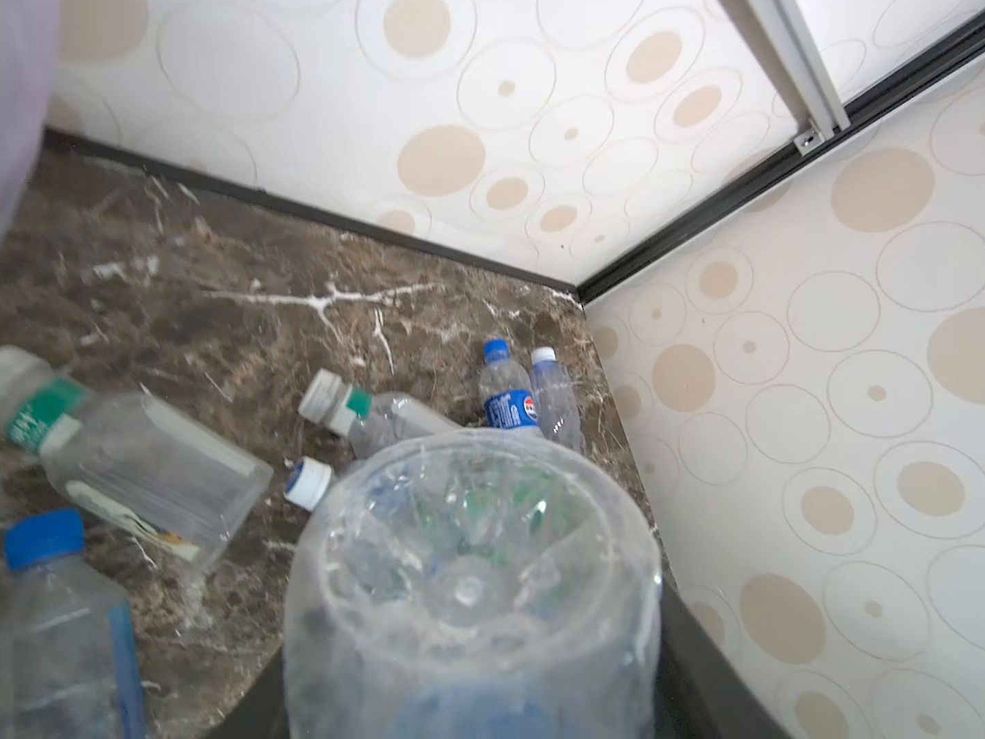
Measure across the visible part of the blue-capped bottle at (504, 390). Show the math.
True size ≈ 5.8 cm
Edge pixels: (481, 395), (530, 385)
Size in pixels = sqrt((530 - 481)^2 + (395 - 385)^2) = 50 px
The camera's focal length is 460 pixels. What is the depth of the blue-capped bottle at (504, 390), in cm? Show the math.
Depth = focal length * true size / size in pixels = 460 * 5.8 / 50 = 53.4 cm
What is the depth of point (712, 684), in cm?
6.3
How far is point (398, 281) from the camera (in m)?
0.54
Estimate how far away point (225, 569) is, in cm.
31.6
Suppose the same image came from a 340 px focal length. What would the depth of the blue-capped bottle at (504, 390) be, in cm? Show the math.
Depth = focal length * true size / size in pixels = 340 * 5.8 / 50 = 39.4 cm
